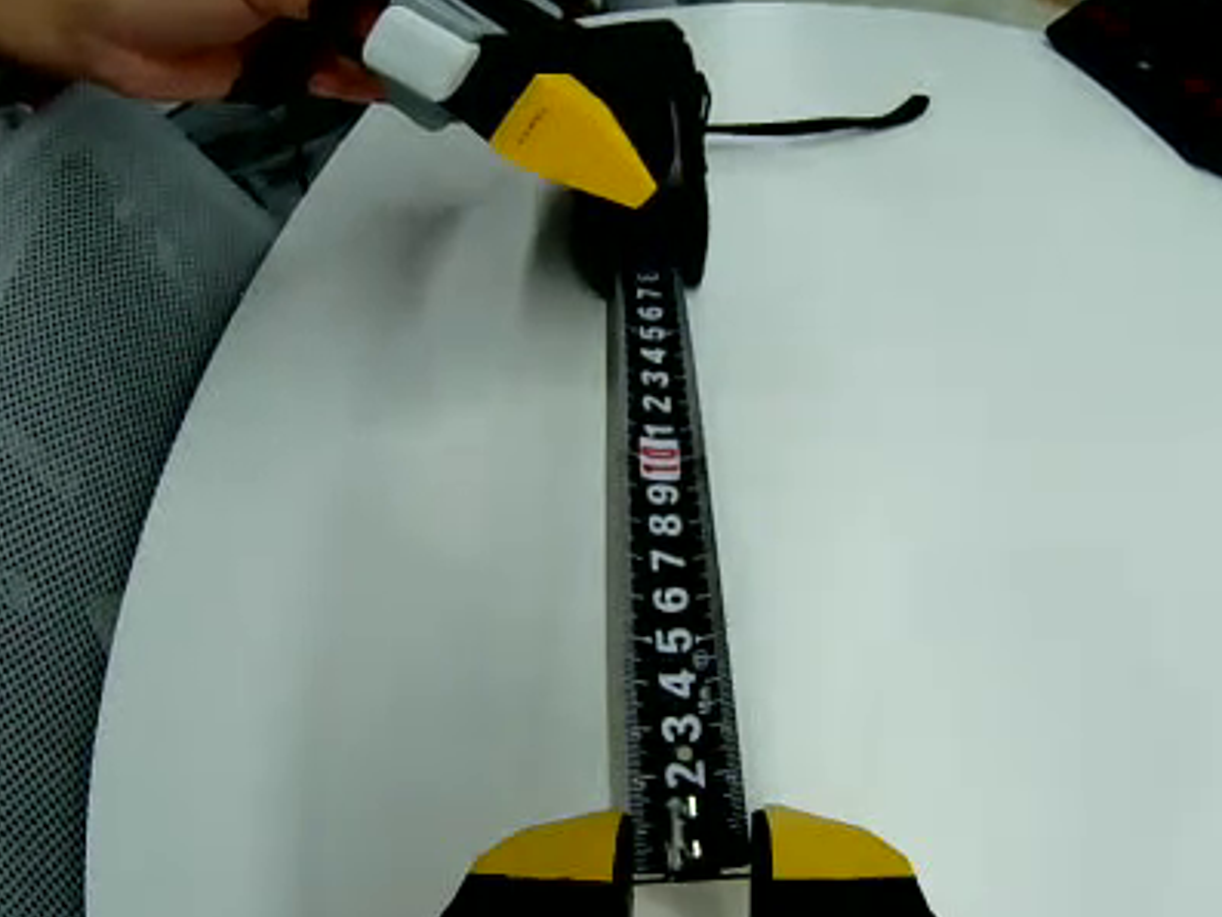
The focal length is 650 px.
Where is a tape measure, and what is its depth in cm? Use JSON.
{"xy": [681, 789], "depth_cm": 11.5}
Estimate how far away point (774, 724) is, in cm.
14.7
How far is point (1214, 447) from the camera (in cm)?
18.4
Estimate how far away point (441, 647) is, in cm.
15.9
